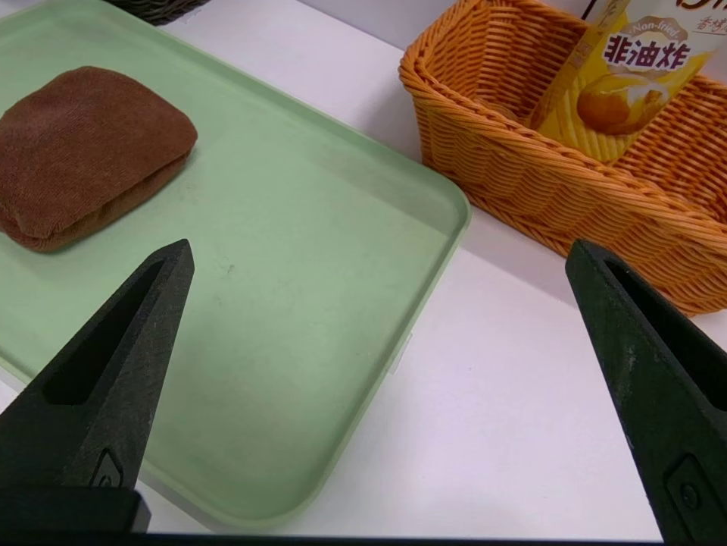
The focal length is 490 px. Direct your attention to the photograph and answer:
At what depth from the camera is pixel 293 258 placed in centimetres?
30.1

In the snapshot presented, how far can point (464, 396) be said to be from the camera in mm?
275

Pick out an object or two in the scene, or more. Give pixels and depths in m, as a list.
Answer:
- box [634,68]: 0.289 m
- towel [67,152]: 0.244 m

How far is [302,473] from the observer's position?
0.751 ft

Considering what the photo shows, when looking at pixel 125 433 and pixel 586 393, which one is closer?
pixel 125 433

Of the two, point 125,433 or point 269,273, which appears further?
point 269,273

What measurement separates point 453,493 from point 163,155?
24.5 cm

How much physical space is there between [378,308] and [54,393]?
0.231 metres

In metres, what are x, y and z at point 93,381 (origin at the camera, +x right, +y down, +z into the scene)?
(-0.044, 0.018, 0.076)

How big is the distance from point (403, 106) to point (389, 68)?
0.192 ft

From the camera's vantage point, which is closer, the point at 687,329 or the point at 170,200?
the point at 687,329

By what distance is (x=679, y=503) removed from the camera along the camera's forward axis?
0.078 meters

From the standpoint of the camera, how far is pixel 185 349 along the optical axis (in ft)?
0.825

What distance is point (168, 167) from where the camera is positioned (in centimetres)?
30.1

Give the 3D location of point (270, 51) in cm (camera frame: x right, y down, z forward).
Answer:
(-8.4, -19.9, 43.9)

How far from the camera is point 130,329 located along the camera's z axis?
0.273ft

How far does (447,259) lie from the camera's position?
32.0 centimetres

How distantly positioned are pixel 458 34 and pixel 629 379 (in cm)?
34.5
